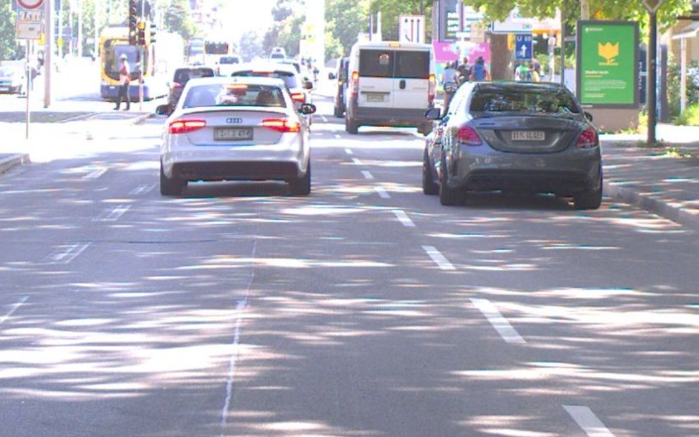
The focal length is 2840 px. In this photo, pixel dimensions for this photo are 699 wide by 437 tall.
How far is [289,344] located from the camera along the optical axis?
1569cm

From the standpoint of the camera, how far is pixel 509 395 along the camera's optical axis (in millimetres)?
13537

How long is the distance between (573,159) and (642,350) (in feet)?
48.9

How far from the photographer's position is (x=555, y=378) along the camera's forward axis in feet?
47.1

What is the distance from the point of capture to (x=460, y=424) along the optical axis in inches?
488

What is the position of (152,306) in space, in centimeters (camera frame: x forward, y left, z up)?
(1840, 128, -57)

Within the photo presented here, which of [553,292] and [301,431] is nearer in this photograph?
[301,431]

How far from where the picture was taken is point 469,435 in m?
12.0

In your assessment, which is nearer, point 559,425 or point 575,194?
point 559,425

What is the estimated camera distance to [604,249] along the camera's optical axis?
2568cm

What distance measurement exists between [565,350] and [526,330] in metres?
1.00

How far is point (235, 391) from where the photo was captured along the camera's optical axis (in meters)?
13.4

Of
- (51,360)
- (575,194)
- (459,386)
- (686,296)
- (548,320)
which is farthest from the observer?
(575,194)

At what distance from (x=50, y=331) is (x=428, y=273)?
19.5 ft

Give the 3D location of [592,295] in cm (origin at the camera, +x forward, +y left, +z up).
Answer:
(2023, -173, -54)

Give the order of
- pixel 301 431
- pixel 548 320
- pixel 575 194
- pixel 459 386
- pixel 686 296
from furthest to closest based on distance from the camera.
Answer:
1. pixel 575 194
2. pixel 686 296
3. pixel 548 320
4. pixel 459 386
5. pixel 301 431

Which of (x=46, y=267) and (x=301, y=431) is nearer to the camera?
(x=301, y=431)

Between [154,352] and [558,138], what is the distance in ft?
53.1

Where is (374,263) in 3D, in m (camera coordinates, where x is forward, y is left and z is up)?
(23.00, -0.20, -0.36)

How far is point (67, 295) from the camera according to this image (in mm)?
19240

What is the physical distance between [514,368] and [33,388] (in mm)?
2665

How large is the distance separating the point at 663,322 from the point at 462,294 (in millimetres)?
2250

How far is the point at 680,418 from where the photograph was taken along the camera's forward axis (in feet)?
42.5
